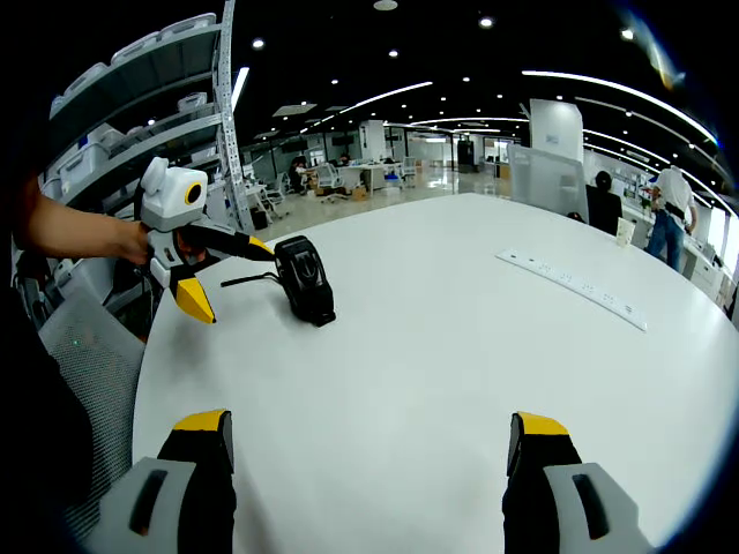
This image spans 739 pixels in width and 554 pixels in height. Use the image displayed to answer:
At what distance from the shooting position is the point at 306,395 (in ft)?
0.61

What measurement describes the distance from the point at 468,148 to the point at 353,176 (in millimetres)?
3086

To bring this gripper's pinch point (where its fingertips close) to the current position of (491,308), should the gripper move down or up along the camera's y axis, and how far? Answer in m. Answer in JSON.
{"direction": "up", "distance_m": 0.046}

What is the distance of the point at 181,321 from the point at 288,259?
239 mm

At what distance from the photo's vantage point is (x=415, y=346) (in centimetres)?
22.5

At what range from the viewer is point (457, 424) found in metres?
0.15

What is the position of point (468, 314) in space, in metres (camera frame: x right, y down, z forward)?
(0.104, 0.021, 0.253)

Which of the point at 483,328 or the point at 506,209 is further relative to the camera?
the point at 506,209

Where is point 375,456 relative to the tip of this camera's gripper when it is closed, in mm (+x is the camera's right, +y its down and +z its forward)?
(-2, 45, 11)

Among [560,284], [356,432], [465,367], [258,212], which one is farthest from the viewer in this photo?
[258,212]

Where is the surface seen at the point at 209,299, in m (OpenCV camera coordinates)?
(-0.289, 0.008, 0.365)

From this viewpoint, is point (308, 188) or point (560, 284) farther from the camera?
point (308, 188)

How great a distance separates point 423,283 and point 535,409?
21.4cm

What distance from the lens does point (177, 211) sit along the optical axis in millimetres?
189

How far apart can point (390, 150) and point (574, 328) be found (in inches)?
250.83

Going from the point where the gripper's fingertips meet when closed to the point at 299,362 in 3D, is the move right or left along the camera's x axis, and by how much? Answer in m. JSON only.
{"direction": "left", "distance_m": 0.074}

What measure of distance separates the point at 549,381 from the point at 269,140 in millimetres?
6911

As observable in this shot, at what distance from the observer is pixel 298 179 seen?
524.5cm

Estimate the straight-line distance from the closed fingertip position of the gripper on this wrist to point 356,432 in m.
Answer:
0.05

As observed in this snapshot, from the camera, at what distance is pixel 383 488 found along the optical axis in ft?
0.38

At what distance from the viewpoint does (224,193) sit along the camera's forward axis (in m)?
1.01

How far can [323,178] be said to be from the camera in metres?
4.78

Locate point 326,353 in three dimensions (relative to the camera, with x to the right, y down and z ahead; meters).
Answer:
(-0.045, 0.057, 0.228)

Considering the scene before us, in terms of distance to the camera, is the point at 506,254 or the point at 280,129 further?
the point at 280,129

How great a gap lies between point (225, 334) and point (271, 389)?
0.14m

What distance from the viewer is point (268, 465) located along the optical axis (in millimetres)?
129

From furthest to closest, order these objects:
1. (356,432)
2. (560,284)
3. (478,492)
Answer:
(560,284), (356,432), (478,492)
